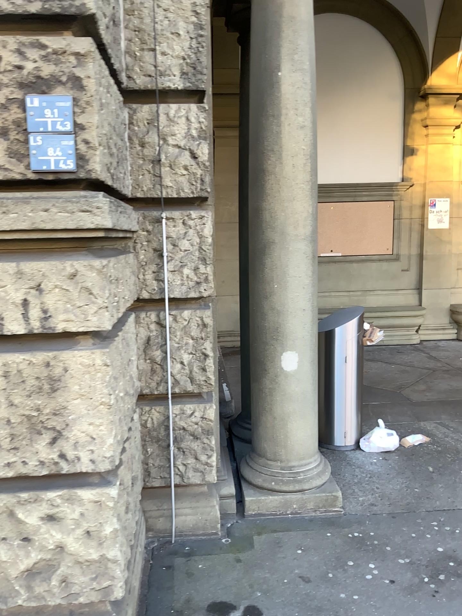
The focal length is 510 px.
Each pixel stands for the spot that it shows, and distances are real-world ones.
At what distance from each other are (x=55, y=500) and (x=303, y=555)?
1.37 m

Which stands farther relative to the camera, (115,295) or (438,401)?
(438,401)

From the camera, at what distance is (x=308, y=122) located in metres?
2.85

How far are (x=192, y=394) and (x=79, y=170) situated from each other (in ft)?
4.61

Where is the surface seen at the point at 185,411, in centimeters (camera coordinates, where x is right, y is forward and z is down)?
(-24, 270, 58)

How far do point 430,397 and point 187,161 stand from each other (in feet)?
11.2

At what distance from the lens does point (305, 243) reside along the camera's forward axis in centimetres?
290

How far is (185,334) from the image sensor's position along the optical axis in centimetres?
263

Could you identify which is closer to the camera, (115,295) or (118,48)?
(115,295)

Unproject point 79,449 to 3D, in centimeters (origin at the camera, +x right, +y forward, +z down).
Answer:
(-53, 180, 52)

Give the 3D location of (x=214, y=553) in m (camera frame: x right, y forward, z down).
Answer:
(-0.08, 2.59, 1.28)

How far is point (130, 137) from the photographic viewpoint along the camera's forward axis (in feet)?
7.89

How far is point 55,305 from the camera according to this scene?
1.71m

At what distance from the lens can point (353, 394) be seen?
3.81 metres

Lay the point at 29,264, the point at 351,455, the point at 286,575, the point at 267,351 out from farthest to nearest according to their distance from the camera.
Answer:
the point at 351,455 → the point at 267,351 → the point at 286,575 → the point at 29,264

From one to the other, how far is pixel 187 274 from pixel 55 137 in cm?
110

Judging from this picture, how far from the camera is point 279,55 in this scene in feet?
8.98

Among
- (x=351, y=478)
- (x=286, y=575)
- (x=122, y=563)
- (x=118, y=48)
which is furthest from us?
(x=351, y=478)

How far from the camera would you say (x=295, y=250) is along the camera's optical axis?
289cm

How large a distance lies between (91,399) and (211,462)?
117 cm

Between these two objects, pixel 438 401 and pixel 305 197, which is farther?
pixel 438 401

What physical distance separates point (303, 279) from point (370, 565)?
150 centimetres

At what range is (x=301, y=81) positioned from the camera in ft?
9.15
